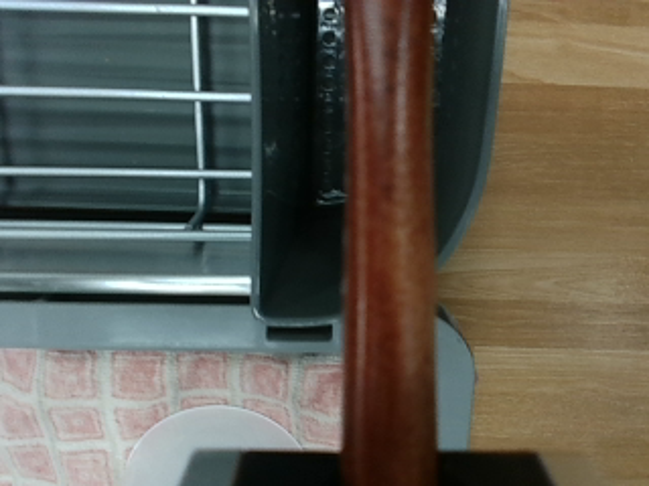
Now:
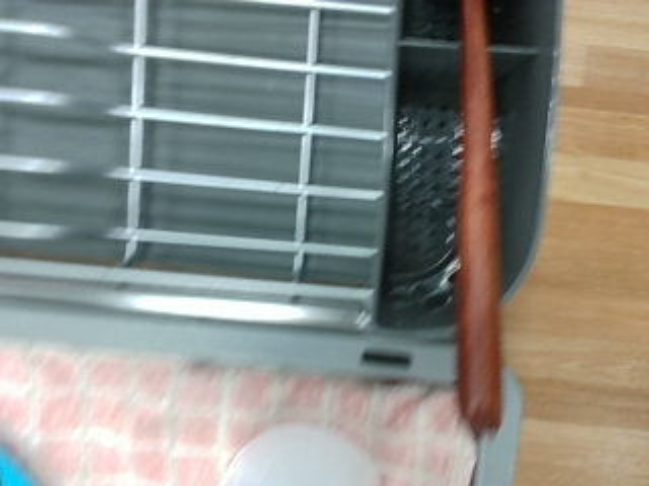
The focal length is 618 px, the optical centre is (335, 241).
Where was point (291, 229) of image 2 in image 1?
[190, 148]
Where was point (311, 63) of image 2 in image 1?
out of view
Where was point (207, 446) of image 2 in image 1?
[97, 437]
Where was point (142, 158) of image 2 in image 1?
out of view
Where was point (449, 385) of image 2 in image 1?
hidden
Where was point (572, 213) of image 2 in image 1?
[549, 101]
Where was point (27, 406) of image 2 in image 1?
out of view
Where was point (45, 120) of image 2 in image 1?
out of view
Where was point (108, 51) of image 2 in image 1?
out of view
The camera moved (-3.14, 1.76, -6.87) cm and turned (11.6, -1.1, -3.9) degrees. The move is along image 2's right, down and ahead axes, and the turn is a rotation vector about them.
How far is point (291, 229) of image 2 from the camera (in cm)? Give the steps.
In image 1: (190, 148)
Lens distortion: small
Corrected for the turn = (190, 148) rotated by (-11.6, 1.1, 3.9) degrees = (206, 265)
Shift in x = 206 − 291 = -85 px
Pixels from centre = 206 − 335 = -129 px
Depth = (focal length × move right − pixels from centre × move ahead) / shift = (618 × (-3.14) − (-129) × (-6.87)) / (-85) = (-1940.52 − 886.23) / (-85) = -2826.75 / (-85) = 33.3 cm
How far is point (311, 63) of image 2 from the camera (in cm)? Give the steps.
In image 1: out of view, so can't triangulate
Depth ≈ 31.1 cm
